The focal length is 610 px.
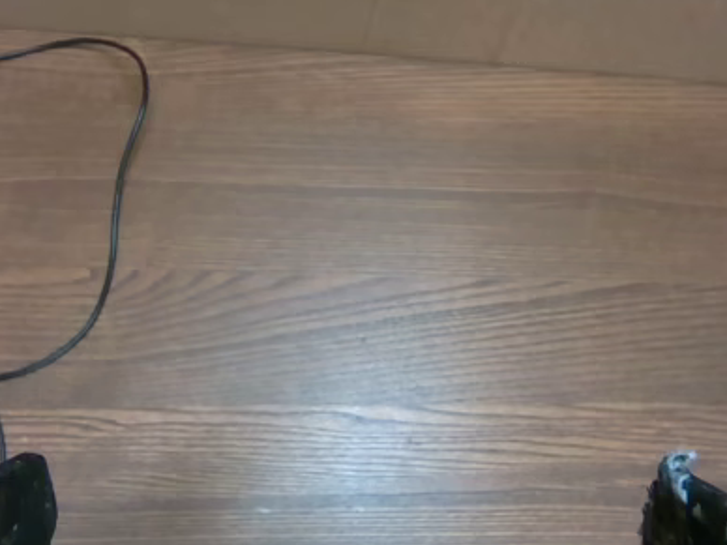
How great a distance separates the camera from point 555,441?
541mm

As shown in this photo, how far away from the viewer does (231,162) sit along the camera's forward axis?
586 millimetres

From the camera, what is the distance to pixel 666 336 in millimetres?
596

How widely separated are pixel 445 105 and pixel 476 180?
0.093 meters

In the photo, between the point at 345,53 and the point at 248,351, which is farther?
the point at 345,53

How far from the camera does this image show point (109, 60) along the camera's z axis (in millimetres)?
605

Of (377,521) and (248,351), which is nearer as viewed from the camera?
(377,521)

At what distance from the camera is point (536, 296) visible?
58.8cm

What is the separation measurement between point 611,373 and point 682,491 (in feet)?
1.725

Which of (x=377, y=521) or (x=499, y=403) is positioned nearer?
(x=377, y=521)

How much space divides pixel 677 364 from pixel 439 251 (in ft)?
0.835

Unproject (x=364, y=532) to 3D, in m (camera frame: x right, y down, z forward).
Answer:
(0.001, 0.210, 0.488)

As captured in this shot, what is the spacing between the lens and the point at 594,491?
53.1 cm

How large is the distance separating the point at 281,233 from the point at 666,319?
15.21 inches

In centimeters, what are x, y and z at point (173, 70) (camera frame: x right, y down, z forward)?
(-19.2, -20.4, 61.3)

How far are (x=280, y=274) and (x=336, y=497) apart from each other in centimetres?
19.9

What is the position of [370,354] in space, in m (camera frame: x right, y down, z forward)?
(0.006, 0.073, 0.541)

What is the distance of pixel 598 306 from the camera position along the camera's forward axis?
0.596 meters

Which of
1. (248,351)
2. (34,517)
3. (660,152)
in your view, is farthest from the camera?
(660,152)

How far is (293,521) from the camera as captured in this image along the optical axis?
48.2 cm

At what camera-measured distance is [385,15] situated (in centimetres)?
61.2

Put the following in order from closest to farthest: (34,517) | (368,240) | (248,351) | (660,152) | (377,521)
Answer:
(34,517), (377,521), (248,351), (368,240), (660,152)

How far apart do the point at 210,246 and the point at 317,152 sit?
0.143m
